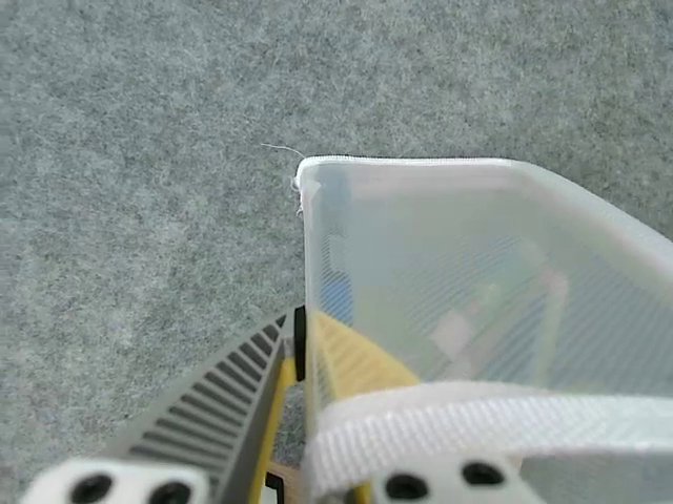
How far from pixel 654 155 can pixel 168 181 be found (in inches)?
11.09

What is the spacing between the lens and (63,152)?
0.241 metres

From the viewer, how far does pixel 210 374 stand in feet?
0.265

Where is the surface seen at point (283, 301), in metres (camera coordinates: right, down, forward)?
(-0.023, 0.031, 0.263)

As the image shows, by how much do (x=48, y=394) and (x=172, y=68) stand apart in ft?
0.594

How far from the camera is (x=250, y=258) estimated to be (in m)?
0.259

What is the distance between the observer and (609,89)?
0.279 metres

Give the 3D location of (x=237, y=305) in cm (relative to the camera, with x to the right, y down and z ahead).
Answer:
(-4.8, 3.2, 26.0)

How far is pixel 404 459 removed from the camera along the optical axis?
2.42 inches

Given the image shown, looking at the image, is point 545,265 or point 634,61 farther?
point 634,61

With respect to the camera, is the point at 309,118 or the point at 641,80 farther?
the point at 641,80

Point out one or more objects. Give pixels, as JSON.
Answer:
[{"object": "translucent white mesh pouch", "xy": [473, 263]}]

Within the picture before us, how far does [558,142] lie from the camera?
0.277 meters

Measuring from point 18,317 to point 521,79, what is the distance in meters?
0.298

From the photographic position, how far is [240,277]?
259 millimetres

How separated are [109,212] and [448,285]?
0.172m

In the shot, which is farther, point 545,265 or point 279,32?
point 279,32

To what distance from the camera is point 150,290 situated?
253 millimetres
